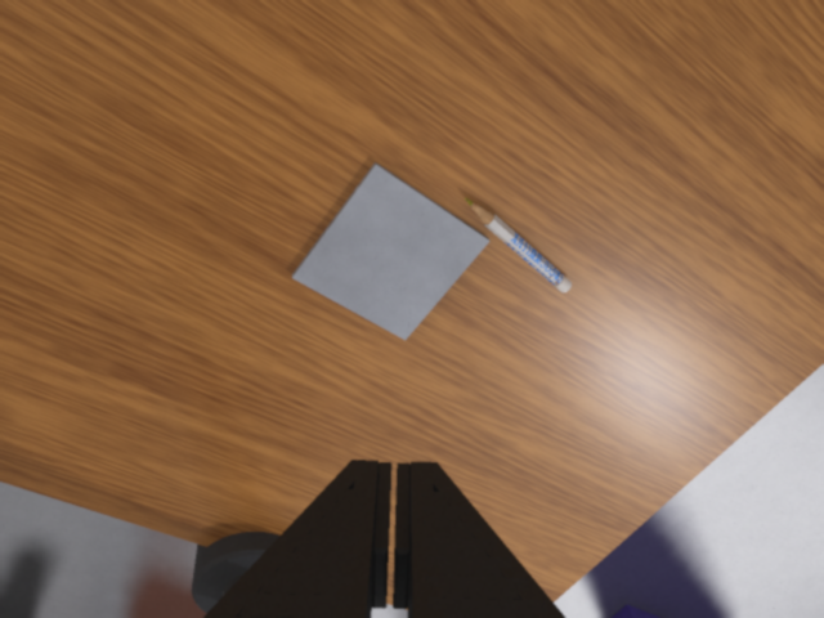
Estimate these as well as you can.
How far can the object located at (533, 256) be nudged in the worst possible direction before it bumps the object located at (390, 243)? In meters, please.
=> 0.005m.
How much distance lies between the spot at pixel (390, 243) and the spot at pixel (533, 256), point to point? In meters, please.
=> 0.090m.
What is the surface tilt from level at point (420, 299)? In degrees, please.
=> 0 degrees.
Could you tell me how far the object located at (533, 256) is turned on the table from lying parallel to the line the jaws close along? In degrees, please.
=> 41 degrees.
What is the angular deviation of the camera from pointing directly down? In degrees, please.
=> 33 degrees.
